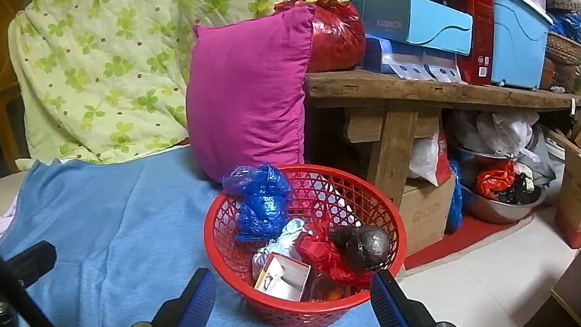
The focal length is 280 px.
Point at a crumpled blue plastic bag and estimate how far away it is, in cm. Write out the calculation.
Pixel: (260, 202)
Edges: (238, 208), (291, 193)
Span in the image = sqrt((291 - 238)**2 + (208 - 193)**2) = 55 px
Real span ~ 7.4 cm
Depth = focal length * real span / span in the image = 280 * 7.4 / 55 = 37.7 cm
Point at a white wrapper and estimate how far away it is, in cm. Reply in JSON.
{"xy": [286, 234], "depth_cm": 35.2}
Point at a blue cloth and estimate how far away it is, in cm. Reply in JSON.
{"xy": [102, 222], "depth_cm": 55.2}
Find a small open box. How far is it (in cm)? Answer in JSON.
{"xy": [283, 278], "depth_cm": 27.7}
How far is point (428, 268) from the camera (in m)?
0.932
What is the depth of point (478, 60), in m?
0.552
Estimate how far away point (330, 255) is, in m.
0.313
